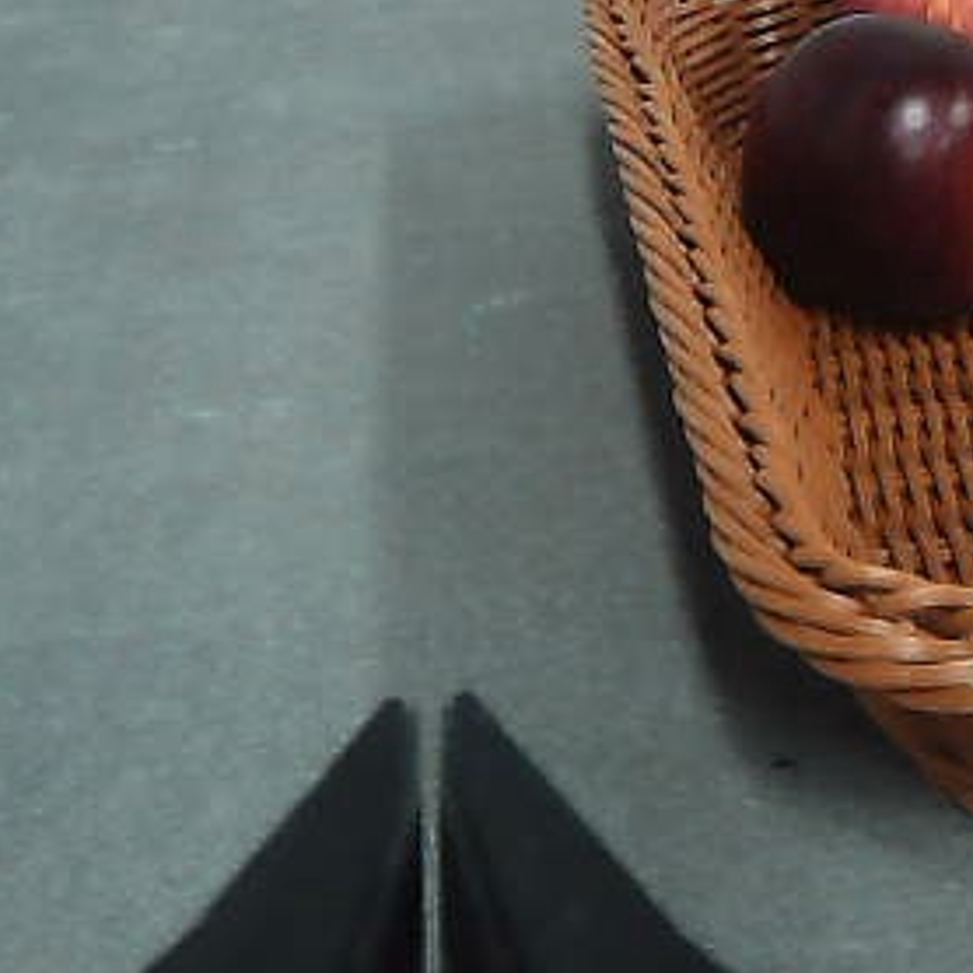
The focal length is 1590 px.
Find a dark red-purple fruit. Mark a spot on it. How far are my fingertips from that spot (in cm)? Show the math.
Where the fingertips would meet: pixel (445, 744), depth: about 12.3 cm
Dark red-purple fruit: pixel (890, 159), depth: about 32.6 cm
Forward = object depth - fingertip depth = 32.6 - 12.3 = 20.3 cm
Right of the fingertips: about 9.3 cm
Down from the fingertips: about -7.1 cm
Distance = sqrt(forward^2 + right^2 + down^2) = sqrt(20.3^2 + 9.3^2 + (-7.1)^2) = 23.4 cm
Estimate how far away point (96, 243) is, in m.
0.452
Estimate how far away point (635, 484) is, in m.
0.336
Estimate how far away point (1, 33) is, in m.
0.609
